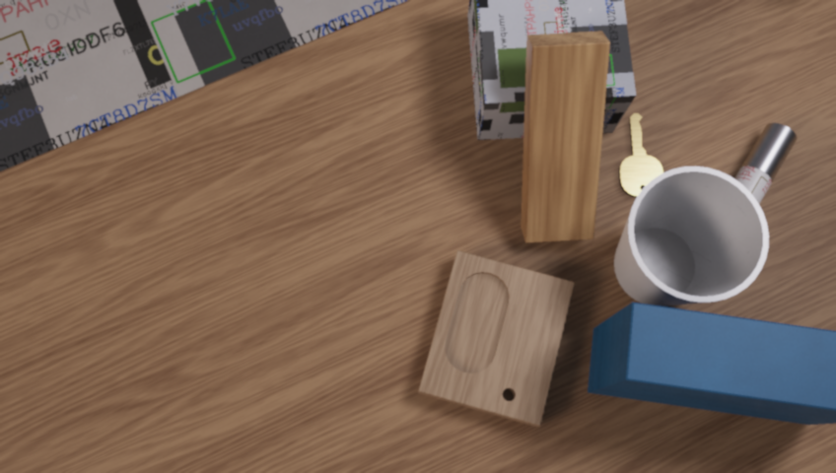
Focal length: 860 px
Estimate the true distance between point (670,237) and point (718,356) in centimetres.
Around 12.9 centimetres
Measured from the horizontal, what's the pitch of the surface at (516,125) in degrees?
Around 90°
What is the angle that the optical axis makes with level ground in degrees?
Around 76°
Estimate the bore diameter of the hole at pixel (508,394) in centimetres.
Around 0.8 centimetres
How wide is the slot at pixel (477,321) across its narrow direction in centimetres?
Around 3.1 centimetres
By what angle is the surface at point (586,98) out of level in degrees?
Around 46°
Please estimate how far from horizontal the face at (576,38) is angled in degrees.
Around 44°
